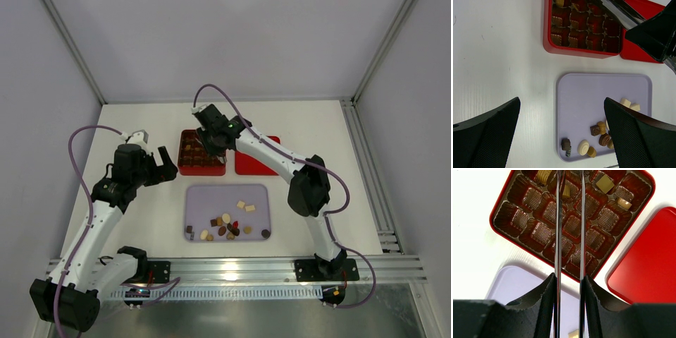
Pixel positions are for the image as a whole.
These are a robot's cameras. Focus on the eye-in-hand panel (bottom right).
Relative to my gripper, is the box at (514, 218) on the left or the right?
Left.
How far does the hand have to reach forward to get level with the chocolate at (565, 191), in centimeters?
15.4 cm.
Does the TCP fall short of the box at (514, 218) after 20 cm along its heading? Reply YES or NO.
NO.
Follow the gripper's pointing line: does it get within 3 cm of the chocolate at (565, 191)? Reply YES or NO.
YES.
